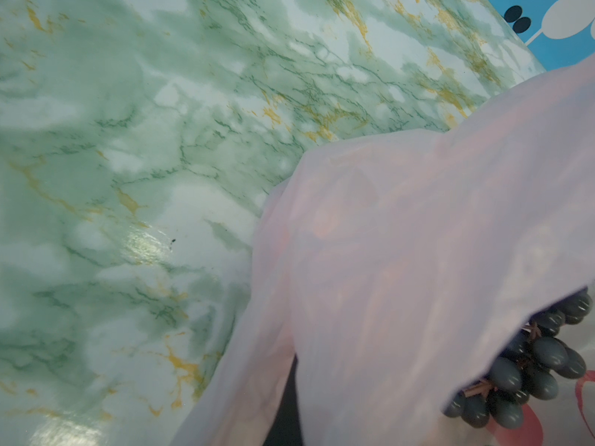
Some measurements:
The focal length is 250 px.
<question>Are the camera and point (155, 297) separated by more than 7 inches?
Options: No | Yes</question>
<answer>No</answer>
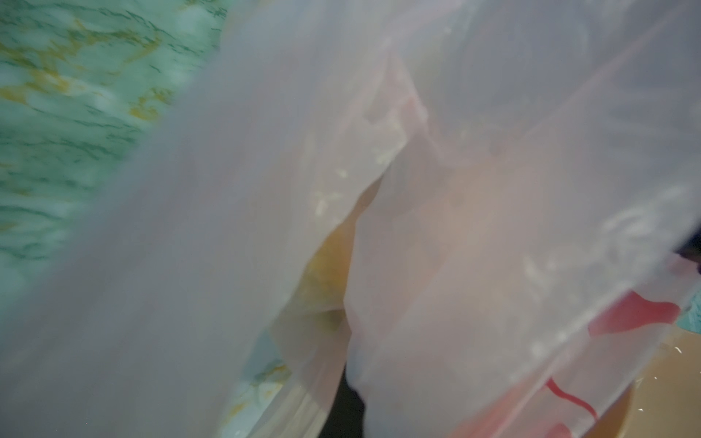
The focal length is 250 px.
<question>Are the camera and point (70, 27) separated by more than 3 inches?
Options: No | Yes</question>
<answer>Yes</answer>
